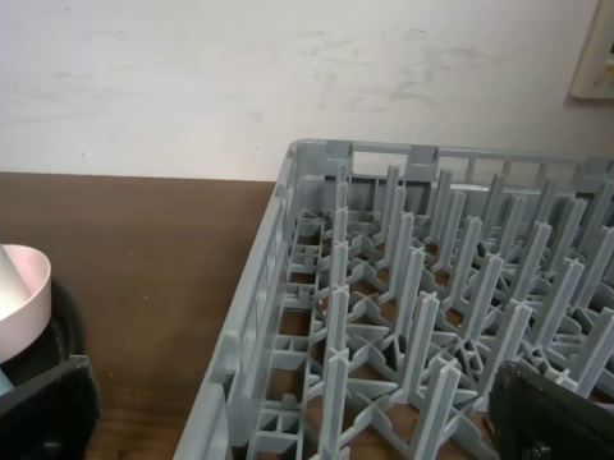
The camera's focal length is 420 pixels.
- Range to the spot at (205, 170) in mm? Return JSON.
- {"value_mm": 616}
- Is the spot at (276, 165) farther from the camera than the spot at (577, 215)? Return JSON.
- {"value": true}
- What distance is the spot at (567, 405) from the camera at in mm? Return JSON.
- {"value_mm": 73}
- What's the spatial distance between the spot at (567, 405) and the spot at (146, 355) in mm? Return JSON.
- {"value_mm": 309}
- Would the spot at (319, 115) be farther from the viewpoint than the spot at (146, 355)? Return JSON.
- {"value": true}
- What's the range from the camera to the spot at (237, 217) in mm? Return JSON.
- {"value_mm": 524}
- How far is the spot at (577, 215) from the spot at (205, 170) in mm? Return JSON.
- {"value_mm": 469}
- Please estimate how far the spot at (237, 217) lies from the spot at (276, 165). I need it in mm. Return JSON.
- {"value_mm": 125}
